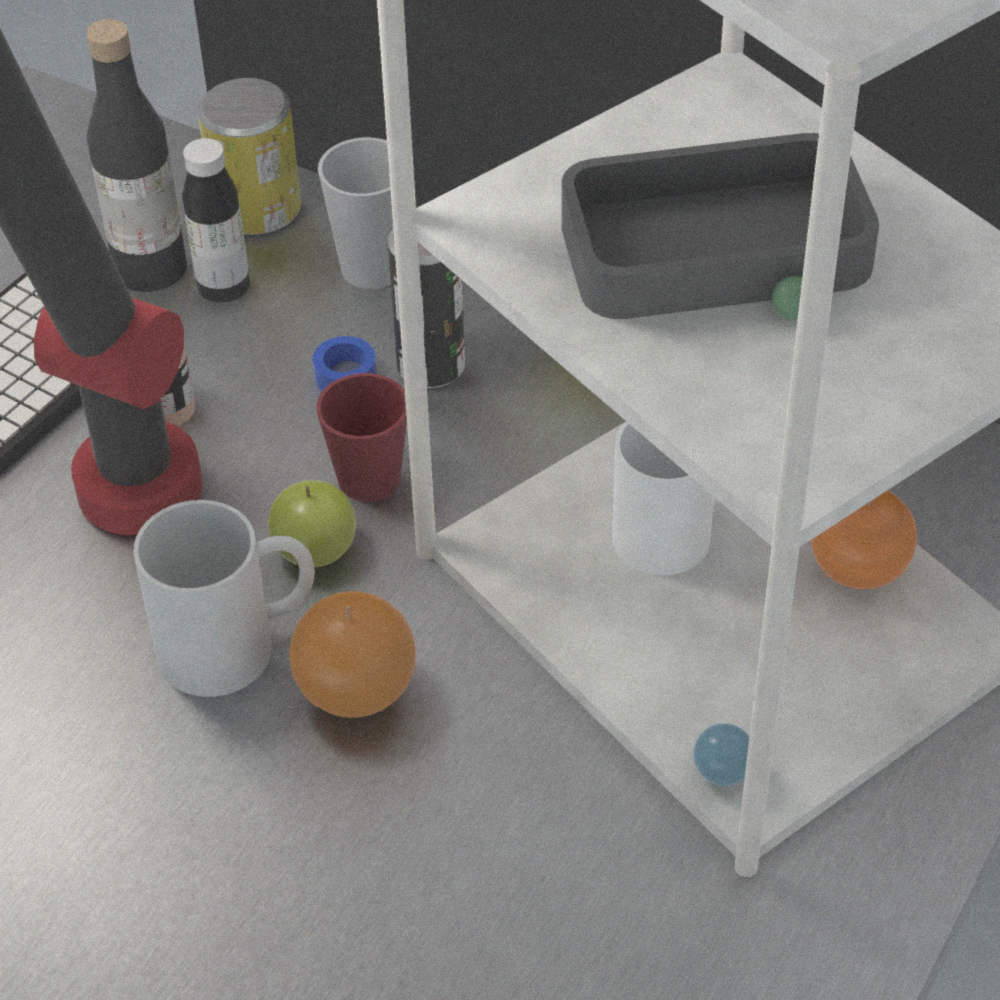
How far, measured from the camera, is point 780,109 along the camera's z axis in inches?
54.14

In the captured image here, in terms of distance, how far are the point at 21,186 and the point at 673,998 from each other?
24.61 inches

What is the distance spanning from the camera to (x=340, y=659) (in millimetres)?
1394

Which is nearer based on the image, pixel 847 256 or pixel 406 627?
pixel 847 256

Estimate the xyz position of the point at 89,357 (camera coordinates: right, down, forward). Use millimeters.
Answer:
(-275, -96, 1445)

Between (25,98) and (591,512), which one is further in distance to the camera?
(591,512)

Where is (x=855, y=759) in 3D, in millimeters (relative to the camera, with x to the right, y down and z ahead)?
(231, 169, 1402)

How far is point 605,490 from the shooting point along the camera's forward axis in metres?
1.565

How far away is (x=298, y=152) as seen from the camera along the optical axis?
7.333 ft

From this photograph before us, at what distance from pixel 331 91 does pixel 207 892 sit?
1.025m

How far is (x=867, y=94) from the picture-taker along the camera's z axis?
1.808m

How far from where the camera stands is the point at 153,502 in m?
1.538

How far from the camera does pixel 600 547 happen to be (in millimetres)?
1528

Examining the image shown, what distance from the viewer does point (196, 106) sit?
315.7 cm

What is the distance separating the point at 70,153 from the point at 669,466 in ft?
2.143

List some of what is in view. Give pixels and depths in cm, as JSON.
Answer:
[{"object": "cup", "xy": [364, 416], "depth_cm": 158.2}]

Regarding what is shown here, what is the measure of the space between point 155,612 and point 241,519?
8.3 cm

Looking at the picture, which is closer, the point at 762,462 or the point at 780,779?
the point at 762,462
